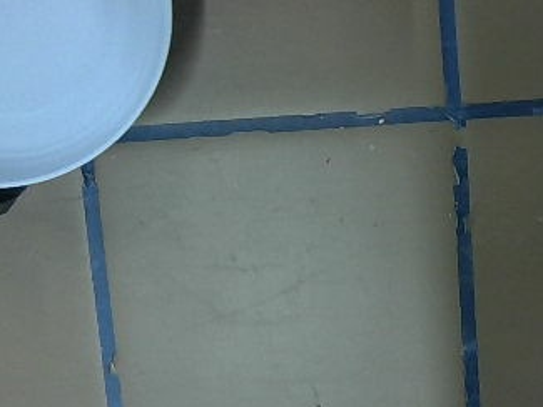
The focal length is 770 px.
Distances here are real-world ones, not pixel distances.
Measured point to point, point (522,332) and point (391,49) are 205 millimeters apart.
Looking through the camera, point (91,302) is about 537 millimeters away.
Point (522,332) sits 500 millimeters from the camera.
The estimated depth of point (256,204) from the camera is 510 millimeters.
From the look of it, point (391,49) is 481 millimeters from the camera.
